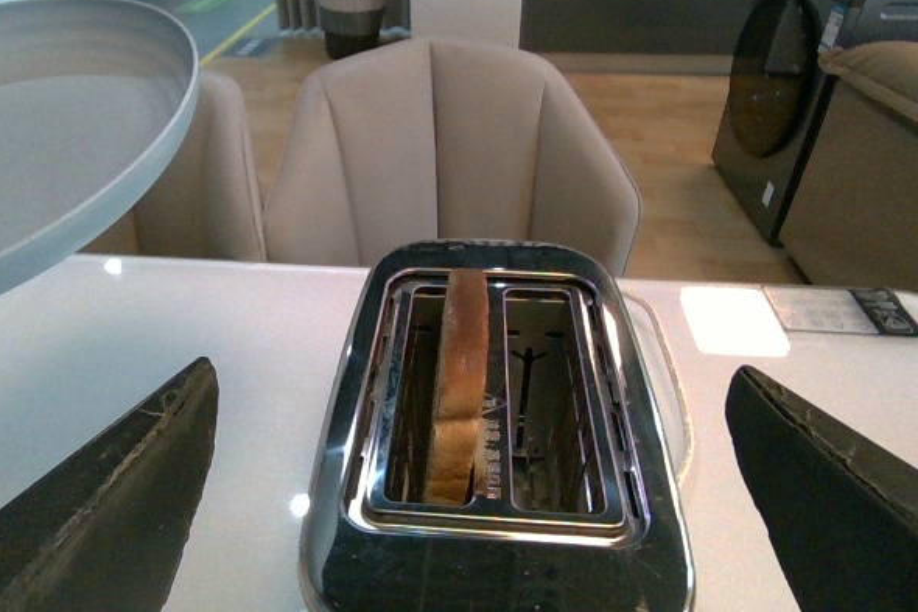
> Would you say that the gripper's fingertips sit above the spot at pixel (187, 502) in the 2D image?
yes
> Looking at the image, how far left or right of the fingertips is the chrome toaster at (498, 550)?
0.8 in to the right
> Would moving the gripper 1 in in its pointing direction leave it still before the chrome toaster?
yes
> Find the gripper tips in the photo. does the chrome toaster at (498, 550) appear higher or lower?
lower
